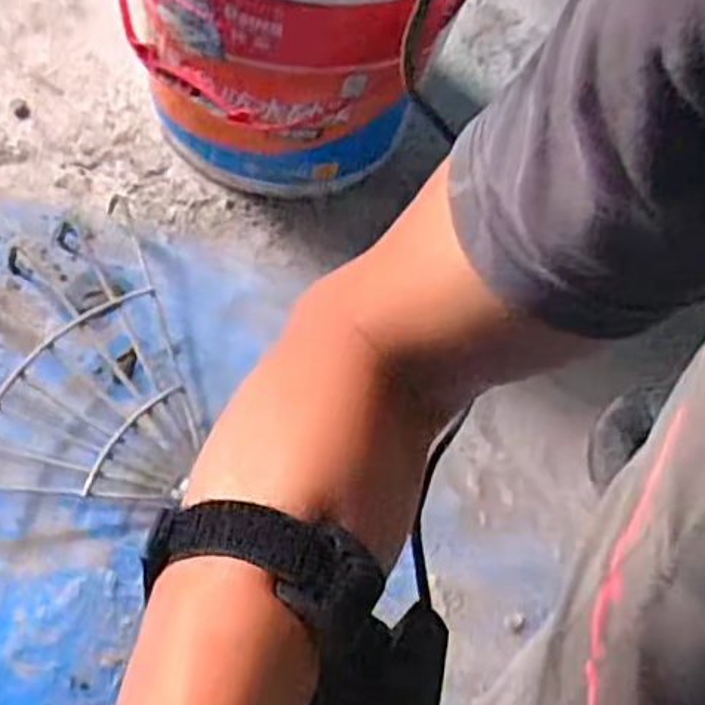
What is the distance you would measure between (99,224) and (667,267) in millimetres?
631

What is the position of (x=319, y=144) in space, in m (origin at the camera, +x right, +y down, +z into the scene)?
(-0.035, -0.189, 0.750)

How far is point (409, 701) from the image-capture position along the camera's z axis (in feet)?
0.941

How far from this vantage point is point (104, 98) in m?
0.838

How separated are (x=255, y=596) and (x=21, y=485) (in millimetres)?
434

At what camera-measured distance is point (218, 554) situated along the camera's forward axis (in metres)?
0.258

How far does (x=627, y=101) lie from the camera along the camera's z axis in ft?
0.716

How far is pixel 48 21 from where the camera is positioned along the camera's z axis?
2.896ft

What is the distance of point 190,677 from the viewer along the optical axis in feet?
0.732

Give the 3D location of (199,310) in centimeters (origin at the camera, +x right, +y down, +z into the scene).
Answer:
(-14.6, -3.9, 74.9)

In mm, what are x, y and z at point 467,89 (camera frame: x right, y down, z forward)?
(124, -303, 978)

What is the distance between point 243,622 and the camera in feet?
0.779

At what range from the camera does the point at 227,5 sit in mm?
611

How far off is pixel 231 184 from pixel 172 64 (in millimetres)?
150

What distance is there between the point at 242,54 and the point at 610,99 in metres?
0.488

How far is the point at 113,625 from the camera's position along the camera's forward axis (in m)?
0.604
